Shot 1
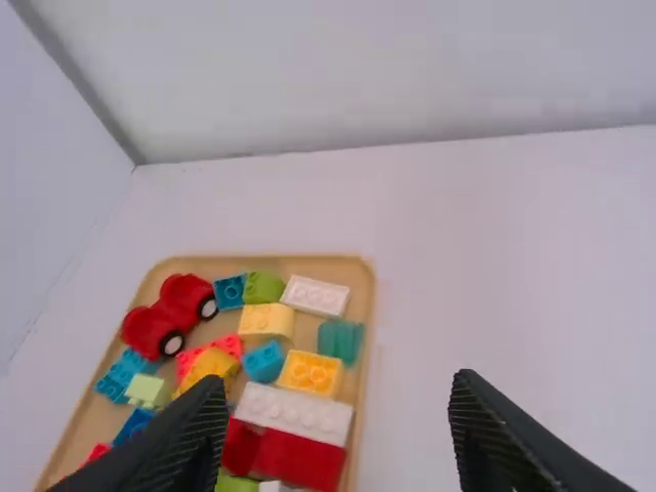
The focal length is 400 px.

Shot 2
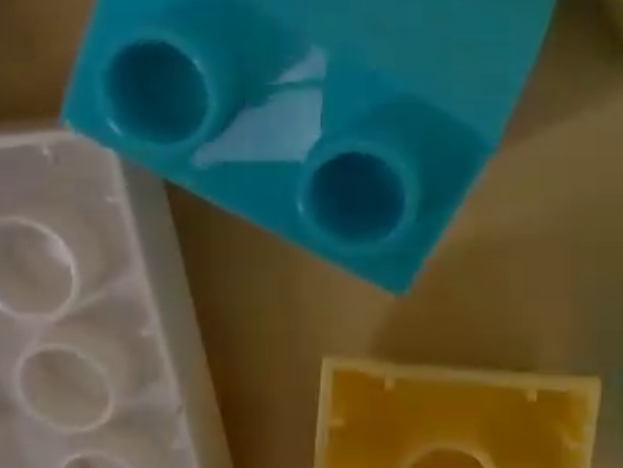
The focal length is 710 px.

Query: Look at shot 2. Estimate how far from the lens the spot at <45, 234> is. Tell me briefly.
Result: That's 8.3 centimetres.
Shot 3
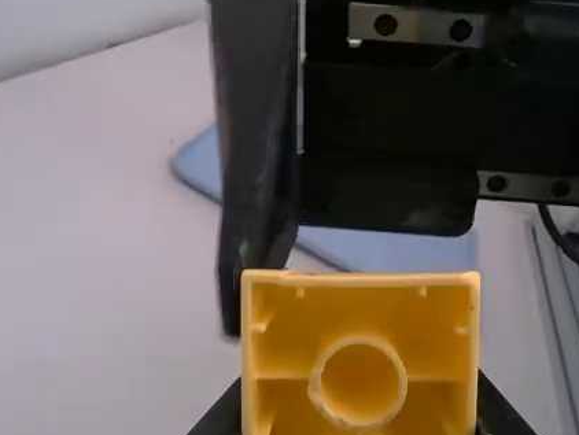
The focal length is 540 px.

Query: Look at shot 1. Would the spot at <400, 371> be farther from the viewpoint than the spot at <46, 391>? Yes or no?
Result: No
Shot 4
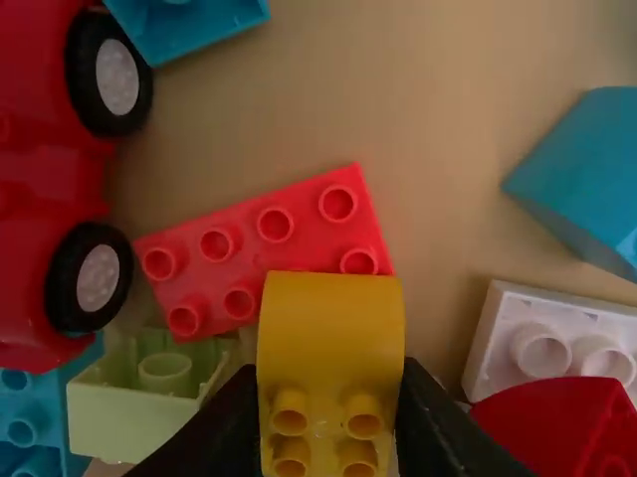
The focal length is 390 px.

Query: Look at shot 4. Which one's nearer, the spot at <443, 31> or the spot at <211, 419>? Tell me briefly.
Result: The spot at <211, 419> is closer to the camera.
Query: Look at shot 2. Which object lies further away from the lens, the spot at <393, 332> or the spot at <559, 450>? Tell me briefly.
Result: The spot at <393, 332> is further.
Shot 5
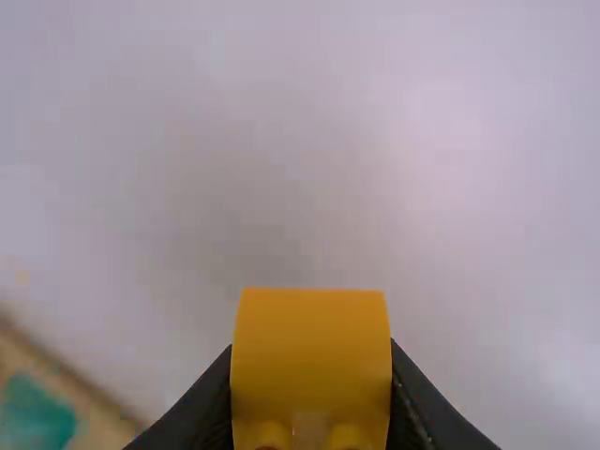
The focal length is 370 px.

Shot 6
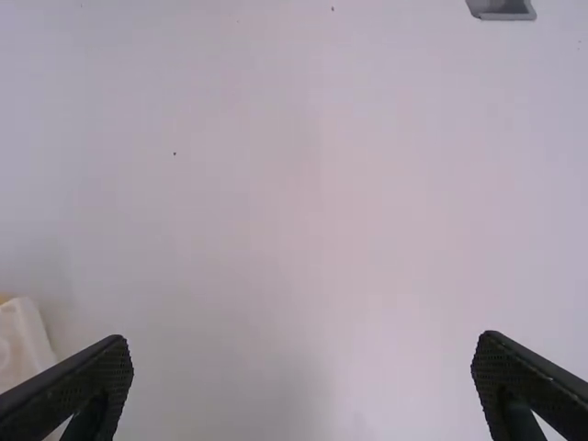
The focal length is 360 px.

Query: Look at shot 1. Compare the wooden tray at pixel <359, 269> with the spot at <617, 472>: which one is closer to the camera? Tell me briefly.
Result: That's the spot at <617, 472>.
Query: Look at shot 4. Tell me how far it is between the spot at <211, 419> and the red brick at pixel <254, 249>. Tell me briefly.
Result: It comes to 4.4 centimetres.
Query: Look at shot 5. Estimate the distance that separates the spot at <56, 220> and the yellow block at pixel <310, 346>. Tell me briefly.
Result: Looks like 15.0 centimetres.
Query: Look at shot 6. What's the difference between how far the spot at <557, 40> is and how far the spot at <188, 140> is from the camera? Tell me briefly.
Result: 10.4 centimetres more distance.
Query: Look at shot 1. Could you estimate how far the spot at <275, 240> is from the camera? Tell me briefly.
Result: It's about 46.5 centimetres away.
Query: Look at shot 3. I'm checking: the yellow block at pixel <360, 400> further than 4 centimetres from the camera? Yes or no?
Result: Yes
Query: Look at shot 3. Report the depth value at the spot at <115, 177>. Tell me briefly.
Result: That's 53.4 centimetres.
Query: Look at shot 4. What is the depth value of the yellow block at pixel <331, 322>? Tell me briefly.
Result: Approximately 8.4 centimetres.
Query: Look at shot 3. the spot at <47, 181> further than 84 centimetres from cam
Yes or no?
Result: No
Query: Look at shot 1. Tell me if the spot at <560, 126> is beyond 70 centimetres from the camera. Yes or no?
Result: No
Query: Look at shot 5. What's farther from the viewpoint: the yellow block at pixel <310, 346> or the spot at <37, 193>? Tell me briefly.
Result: The spot at <37, 193> is the farther one.
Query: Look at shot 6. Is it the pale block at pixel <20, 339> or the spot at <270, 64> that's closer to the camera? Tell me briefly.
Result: That's the pale block at pixel <20, 339>.
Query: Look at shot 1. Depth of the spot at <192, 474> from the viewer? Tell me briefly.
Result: Around 7.8 centimetres.
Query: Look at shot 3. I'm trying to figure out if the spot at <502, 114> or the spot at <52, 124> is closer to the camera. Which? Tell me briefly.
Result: The spot at <502, 114> is closer to the camera.
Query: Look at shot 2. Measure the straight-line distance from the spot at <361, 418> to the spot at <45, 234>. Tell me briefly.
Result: I'd say 4.1 centimetres.
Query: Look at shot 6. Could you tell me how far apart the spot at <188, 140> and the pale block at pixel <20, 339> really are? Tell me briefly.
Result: Straight line: 12.4 centimetres.
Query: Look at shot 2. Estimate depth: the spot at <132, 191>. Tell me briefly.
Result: Roughly 7.9 centimetres from the viewpoint.
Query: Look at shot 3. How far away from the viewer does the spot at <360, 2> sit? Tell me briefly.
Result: The spot at <360, 2> sits about 13.8 centimetres away.
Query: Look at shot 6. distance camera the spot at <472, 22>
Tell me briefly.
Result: About 29.6 centimetres from the camera.
